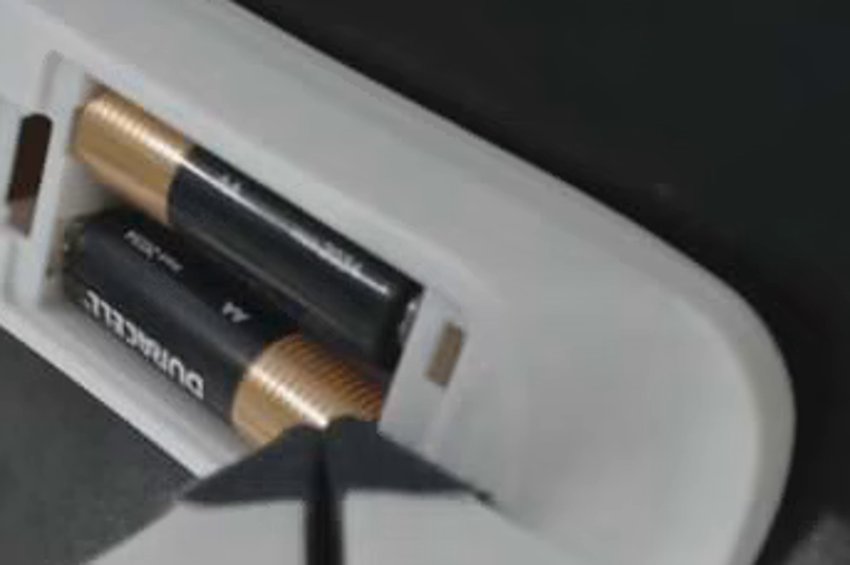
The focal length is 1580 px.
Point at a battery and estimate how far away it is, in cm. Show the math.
Position in the image: (229, 348)
Edges: (177, 386), (247, 290)
Size in the image = sqrt((247 - 177)^2 + (386 - 290)^2) = 119 px
True size ≈ 1.4 cm
Depth = focal length * true size / size in the image = 1580 * 1.4 / 119 = 18.6 cm
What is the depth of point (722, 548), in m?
0.150
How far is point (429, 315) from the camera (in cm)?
15.3
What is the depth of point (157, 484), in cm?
21.7
